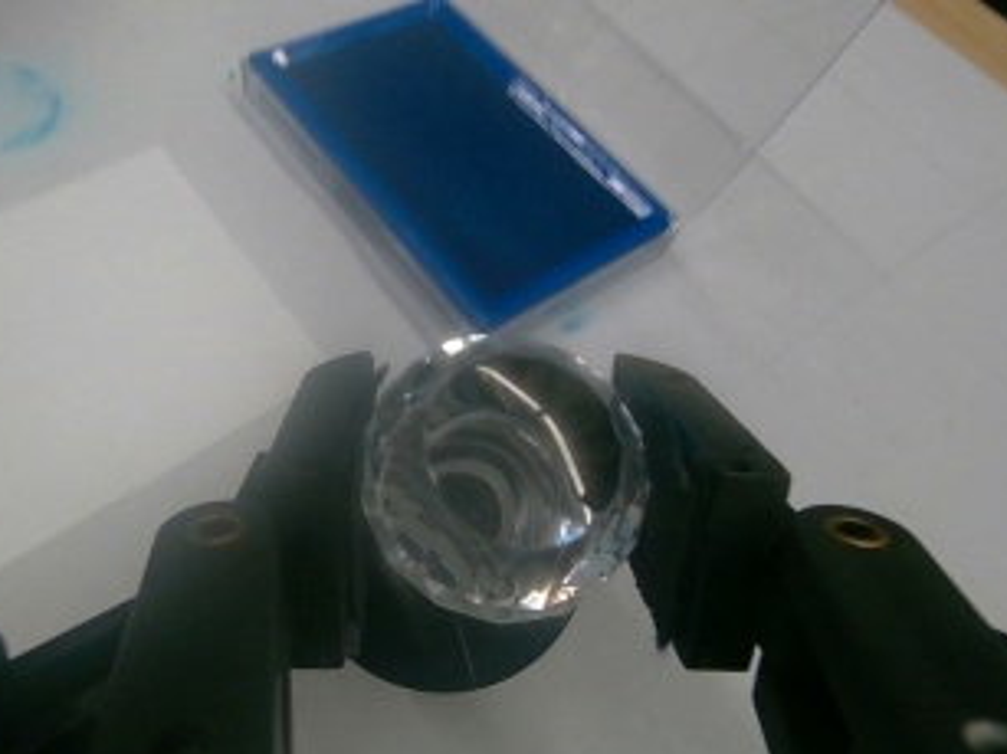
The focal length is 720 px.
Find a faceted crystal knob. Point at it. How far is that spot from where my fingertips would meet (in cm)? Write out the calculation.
Where the fingertips would meet: at (491, 434), depth ≈ 11.2 cm
Faceted crystal knob: at (506, 483), depth ≈ 9.2 cm
Forward = object depth − fingertip depth = 9.2 − 11.2 = -2.0 cm
Right of the fingertips ≈ 0.0 cm
Down from the fingertips ≈ 0.5 cm
Straight-line distance = √(forward² + right² + down²) = √((-2.0)² + 0.0² + 0.5²) = 2.1 cm
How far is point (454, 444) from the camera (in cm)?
9.3
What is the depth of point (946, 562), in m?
0.21
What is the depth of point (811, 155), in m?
0.29
